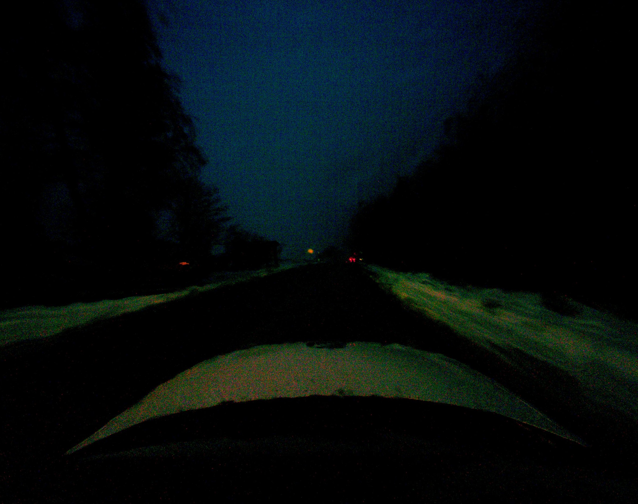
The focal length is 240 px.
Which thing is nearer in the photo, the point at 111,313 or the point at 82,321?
the point at 82,321

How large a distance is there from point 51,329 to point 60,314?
5.42 feet

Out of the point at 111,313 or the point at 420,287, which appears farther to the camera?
the point at 420,287

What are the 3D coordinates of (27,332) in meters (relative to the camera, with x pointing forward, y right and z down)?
(4.60, -5.70, 1.56)

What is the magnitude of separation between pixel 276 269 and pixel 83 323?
17106 mm

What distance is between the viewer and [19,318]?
585 centimetres

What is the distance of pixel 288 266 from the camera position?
2671cm

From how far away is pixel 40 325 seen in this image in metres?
4.96

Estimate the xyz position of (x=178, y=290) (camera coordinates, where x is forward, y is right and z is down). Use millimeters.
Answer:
(9563, -5815, 1590)

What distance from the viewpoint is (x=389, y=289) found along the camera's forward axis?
8435mm

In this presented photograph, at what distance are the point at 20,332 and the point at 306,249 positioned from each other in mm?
40624

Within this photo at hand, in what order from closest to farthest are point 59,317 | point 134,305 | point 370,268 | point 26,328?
point 26,328 → point 59,317 → point 134,305 → point 370,268

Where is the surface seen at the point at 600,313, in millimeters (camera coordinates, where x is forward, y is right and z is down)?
(4319, 5014, 1129)

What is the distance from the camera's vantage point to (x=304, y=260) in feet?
148

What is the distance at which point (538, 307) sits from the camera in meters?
5.03

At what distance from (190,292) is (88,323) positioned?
3.65 meters

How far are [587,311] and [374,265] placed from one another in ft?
60.4

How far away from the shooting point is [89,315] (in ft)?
18.7

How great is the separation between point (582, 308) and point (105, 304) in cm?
1177

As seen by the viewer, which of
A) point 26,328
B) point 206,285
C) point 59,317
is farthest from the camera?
point 206,285

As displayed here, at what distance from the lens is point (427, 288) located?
8.45 metres

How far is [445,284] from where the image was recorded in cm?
906
